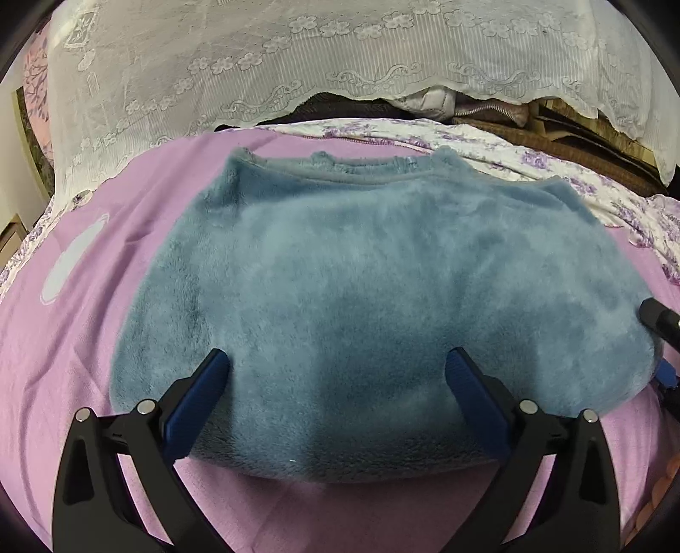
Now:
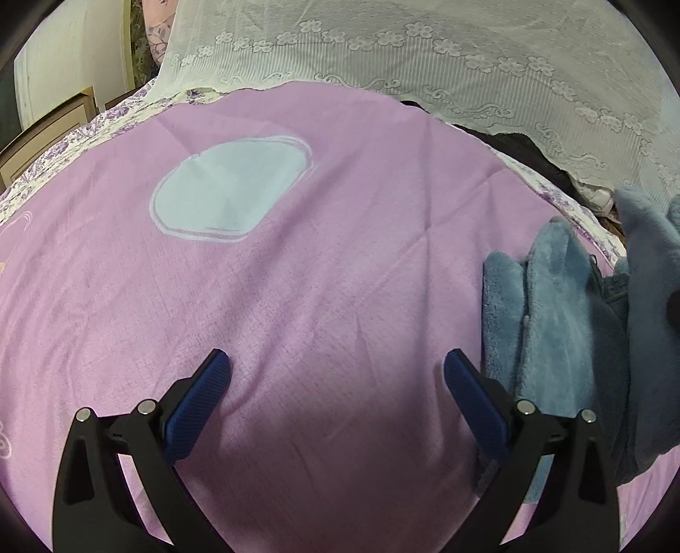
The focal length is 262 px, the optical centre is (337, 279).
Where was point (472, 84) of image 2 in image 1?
[254, 81]
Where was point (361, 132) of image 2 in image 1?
[147, 183]
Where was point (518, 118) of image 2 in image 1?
[307, 82]
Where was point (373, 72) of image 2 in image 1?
[185, 119]
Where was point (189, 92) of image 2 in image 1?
[75, 199]
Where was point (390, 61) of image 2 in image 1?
[191, 103]
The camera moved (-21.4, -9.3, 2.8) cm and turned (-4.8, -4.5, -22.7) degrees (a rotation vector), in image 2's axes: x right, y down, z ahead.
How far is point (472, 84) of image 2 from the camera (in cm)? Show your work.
Match in image 1: (254, 81)
Lens distortion: too large to triangulate
Depth ≈ 33.4 cm
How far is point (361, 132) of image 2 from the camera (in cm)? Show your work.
Match in image 1: (147, 183)
Lens distortion: too large to triangulate
Depth ≈ 28.1 cm
